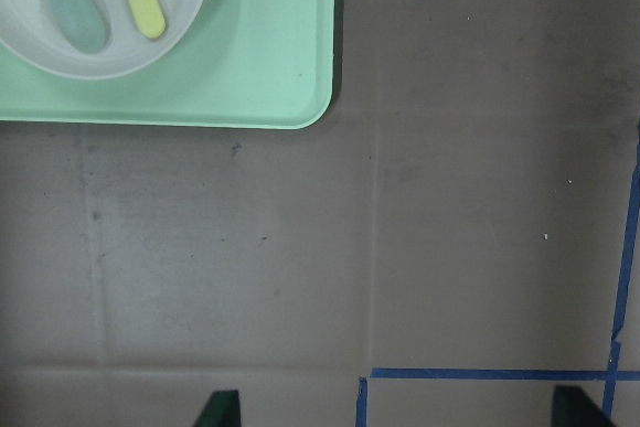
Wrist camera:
**Question:** What's the horizontal offset of the spoon at pixel (77, 13) from the tool tip in this view? Reply in plain English.
**Answer:** To be in line with the spoon at pixel (77, 13), the fingertips should slide 240 millimeters left.

**Question:** Which way is the pale green rectangular tray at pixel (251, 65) from the hand, and how far along each of the hand's axes? Reply in plain English.
**Answer:** Using the gripper's own axes, the move from the fingertips to the pale green rectangular tray is 101 millimeters left, 155 millimeters up and 281 millimeters forward.

**Question:** Along the approach axis only, how far from the fingertips to the spoon at pixel (77, 13)? Reply in plain English.
**Answer:** Along the gripper's pointing direction, the spoon at pixel (77, 13) lies ahead of the fingertips by 273 millimeters.

